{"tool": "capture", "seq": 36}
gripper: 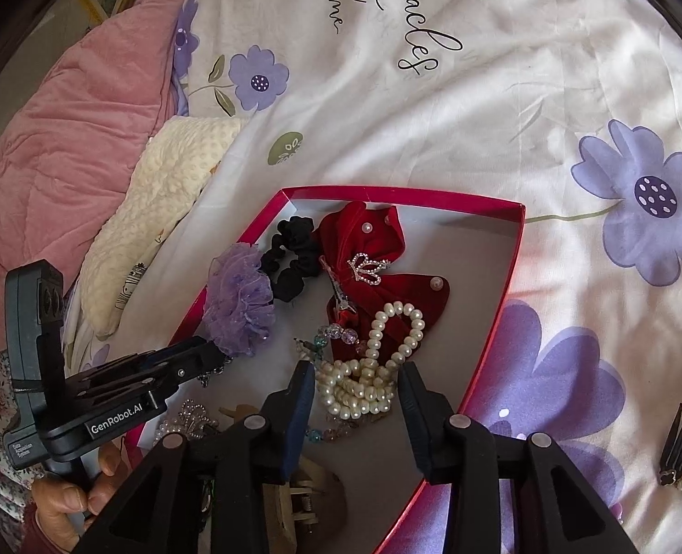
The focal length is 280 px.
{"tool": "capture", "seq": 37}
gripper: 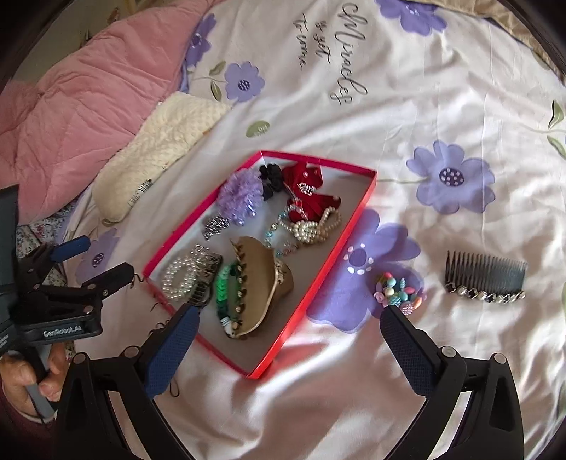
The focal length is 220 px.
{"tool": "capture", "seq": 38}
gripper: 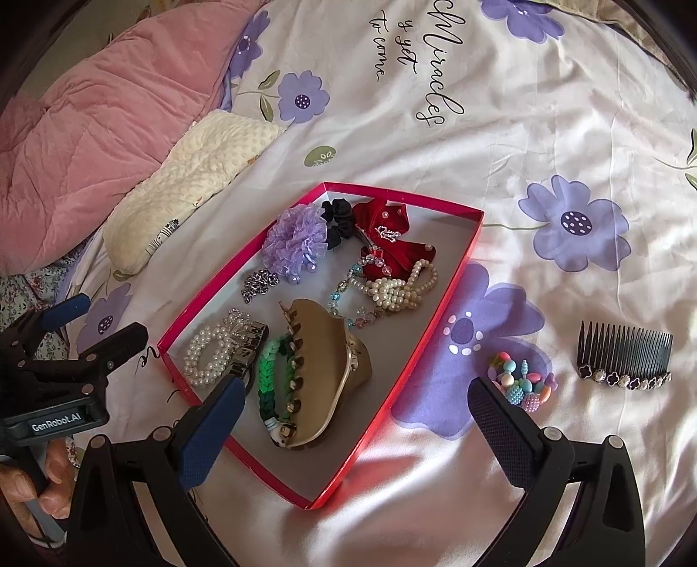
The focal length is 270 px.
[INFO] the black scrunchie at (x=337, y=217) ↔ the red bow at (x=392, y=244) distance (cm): 7
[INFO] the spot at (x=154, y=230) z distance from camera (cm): 35
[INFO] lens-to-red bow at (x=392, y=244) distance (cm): 24
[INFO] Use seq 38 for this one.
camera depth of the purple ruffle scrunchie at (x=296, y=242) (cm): 23
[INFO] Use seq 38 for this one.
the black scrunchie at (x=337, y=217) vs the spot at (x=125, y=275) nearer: black scrunchie at (x=337, y=217)
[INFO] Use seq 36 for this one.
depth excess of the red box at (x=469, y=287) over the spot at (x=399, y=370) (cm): 3
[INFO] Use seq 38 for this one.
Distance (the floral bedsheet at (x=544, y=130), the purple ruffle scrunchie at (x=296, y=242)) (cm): 38
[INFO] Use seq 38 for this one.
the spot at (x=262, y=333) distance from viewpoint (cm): 21
